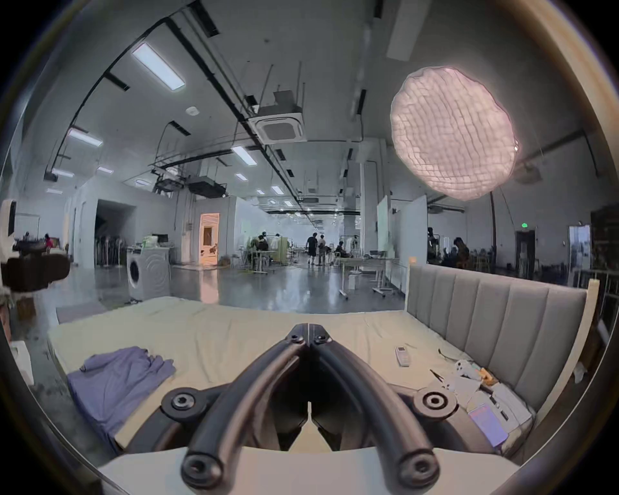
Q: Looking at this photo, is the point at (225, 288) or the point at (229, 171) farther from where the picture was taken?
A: The point at (229, 171).
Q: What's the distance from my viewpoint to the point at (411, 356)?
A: Around 0.59 m.
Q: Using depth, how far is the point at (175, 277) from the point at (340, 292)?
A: Around 4.56 m.
